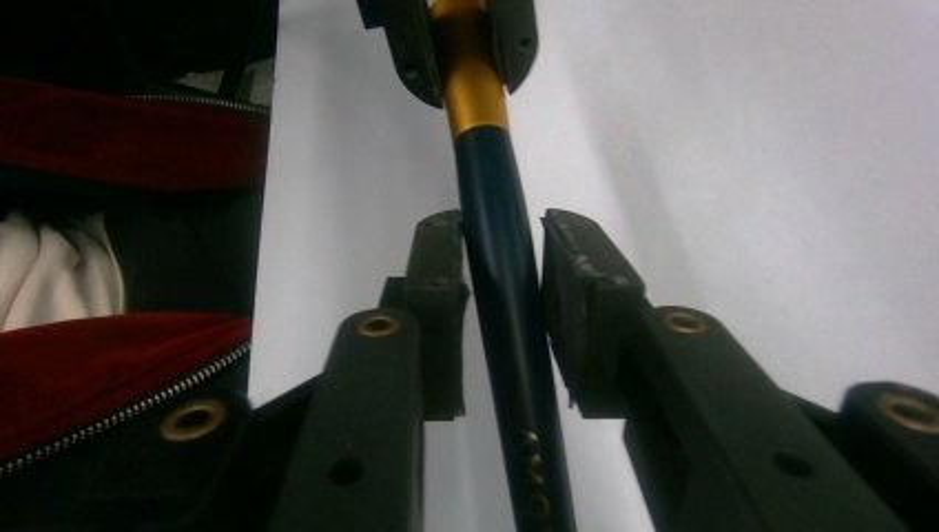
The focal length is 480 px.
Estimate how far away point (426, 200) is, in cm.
20.1
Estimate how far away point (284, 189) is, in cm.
22.6
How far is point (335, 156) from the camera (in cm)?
22.7
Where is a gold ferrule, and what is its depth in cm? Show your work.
Pixel: (475, 94)
Opposite edges: (445, 70), (492, 60)
Span in pixels = sqrt((492 - 445)^2 + (70 - 60)^2) = 48 px
Actual span: about 1.0 cm
Depth = focal length * actual span / span in pixels = 480 * 1.0 / 48 = 10.0 cm
